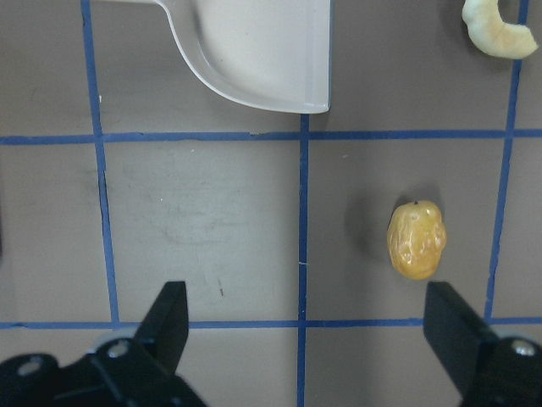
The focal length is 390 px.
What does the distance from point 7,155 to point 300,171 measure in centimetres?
33.5

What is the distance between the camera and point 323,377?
49.4cm

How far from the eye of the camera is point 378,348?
49.1 cm

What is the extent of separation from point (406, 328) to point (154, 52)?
446 millimetres

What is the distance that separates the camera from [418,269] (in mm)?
441

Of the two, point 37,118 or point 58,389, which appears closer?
point 58,389

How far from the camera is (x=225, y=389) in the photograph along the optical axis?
49.1 cm

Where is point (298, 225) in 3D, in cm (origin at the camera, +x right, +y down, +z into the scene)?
(2.8, 2.7, 46.9)

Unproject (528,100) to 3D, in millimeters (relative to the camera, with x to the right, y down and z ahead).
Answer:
(301, -121, 462)

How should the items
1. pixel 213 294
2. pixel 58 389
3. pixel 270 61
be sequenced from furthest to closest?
pixel 213 294, pixel 270 61, pixel 58 389

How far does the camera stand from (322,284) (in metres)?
0.479

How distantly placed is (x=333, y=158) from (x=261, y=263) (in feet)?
0.496

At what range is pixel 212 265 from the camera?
1.548ft

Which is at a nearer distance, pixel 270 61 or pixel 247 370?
pixel 270 61

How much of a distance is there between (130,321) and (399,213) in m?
0.347

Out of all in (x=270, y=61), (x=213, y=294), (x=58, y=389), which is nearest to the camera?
(x=58, y=389)

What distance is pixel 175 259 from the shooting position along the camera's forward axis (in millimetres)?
469

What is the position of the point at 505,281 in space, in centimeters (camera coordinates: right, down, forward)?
(28.8, 9.8, 48.8)

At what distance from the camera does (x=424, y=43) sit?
45.0cm

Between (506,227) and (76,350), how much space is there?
1.798 feet

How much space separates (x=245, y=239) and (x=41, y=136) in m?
0.260

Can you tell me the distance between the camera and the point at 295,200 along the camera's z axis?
46.5 centimetres

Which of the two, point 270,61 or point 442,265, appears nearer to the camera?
point 270,61
